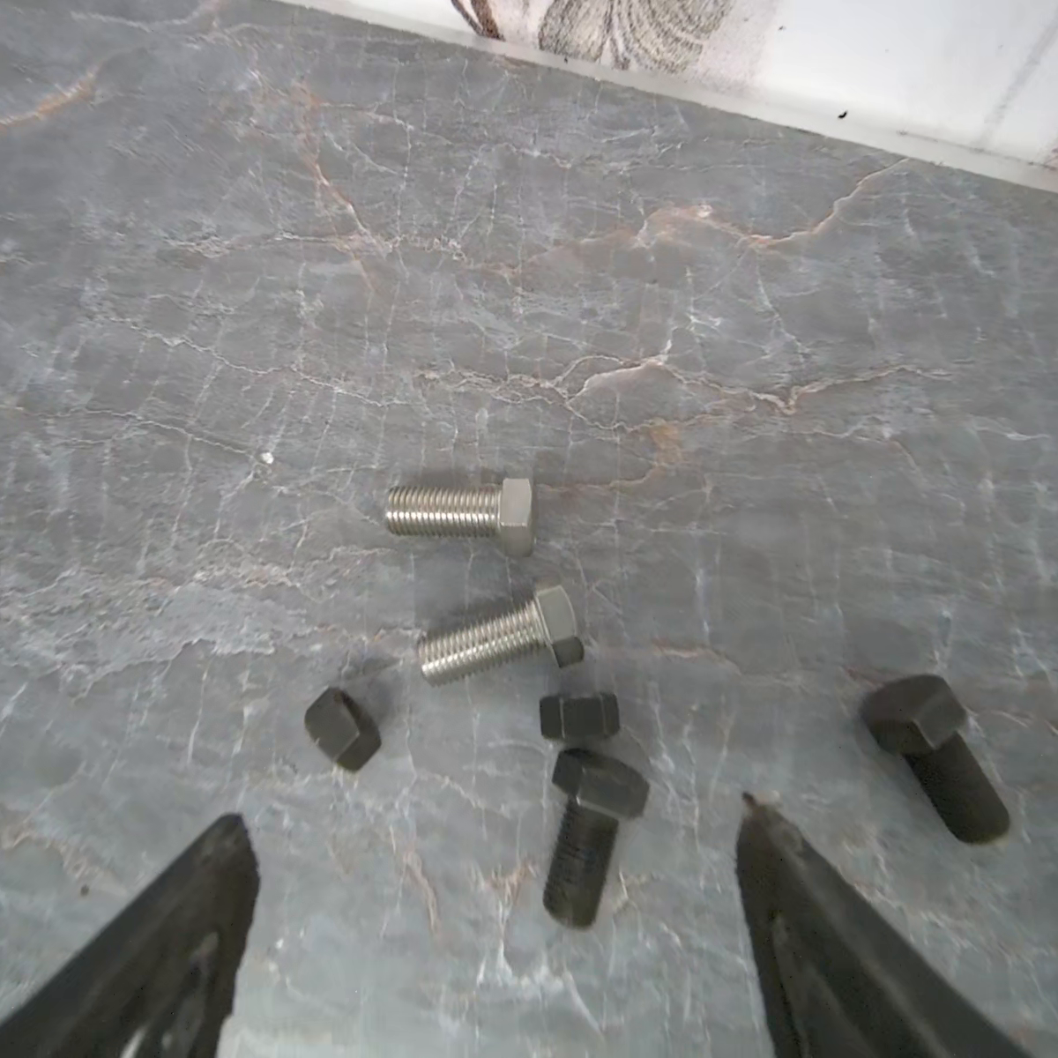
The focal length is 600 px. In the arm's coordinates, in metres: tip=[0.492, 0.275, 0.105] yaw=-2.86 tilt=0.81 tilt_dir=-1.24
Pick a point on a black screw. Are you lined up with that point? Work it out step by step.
Black screw: at (605, 787)
Where the gripper would land if lowered vertically: (503, 791)
Error right in the picture ≈ 0.028 m
Error up in the picture ≈ 0.003 m
Picture right, in the arm's axes = (cos(yaw), sin(yaw)) = (cos(-2.86), sin(-2.86)) = (-0.961, -0.278)
Picture up, in the arm's axes = (-sin(yaw), cos(yaw)) = (0.278, -0.961)
Move = error right × picture right + error up × picture up = 0.028 × (-0.961, -0.278) + 0.003 × (0.278, -0.961) = (-0.026, -0.011) m
Goal = tip + move = (0.492, 0.275) + (-0.026, -0.011) = (0.466, 0.264) m
Length of the move = √((-0.026)² + (-0.011)²) = 0.028 m
Lined up (within 0.02 m)? 0.028 ≥ 0.02, so no
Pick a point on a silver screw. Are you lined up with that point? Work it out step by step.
Silver screw: at (540, 626)
Where the gripper would land if lowered vertically: (503, 791)
Error right in the picture ≈ 0.012 m
Error up in the picture ≈ 0.045 m
Picture right, in the arm's axes = (cos(yaw), sin(yaw)) = (cos(-2.86), sin(-2.86)) = (-0.961, -0.278)
Picture up, in the arm's axes = (-sin(yaw), cos(yaw)) = (0.278, -0.961)
Move = error right × picture right + error up × picture up = 0.012 × (-0.961, -0.278) + 0.045 × (0.278, -0.961) = (0.001, -0.047) m
Goal = tip + move = (0.492, 0.275) + (0.001, -0.047) = (0.493, 0.228) m
Length of the move = √(0.001² + (-0.047)²) = 0.047 m
Lined up (within 0.02 m)? 0.047 ≥ 0.02, so no
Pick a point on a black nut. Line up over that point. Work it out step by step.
Black nut: at (340, 725)
Where the gripper would land if lowered vertically: (503, 791)
Error right in the picture ≈ -0.046 m
Error up in the picture ≈ 0.018 m
Picture right, in the arm's axes = (cos(yaw), sin(yaw)) = (cos(-2.86), sin(-2.86)) = (-0.961, -0.278)
Picture up, in the arm's axes = (-sin(yaw), cos(yaw)) = (0.278, -0.961)
Move = error right × picture right + error up × picture up = -0.046 × (-0.961, -0.278) + 0.018 × (0.278, -0.961) = (0.049, -0.005) m
Goal = tip + move = (0.492, 0.275) + (0.049, -0.005) = (0.541, 0.270) m
Length of the move = √(0.049² + (-0.005)²) = 0.049 m
Lined up to begin with (within 0.02 m)? 0.049 ≥ 0.02, so no
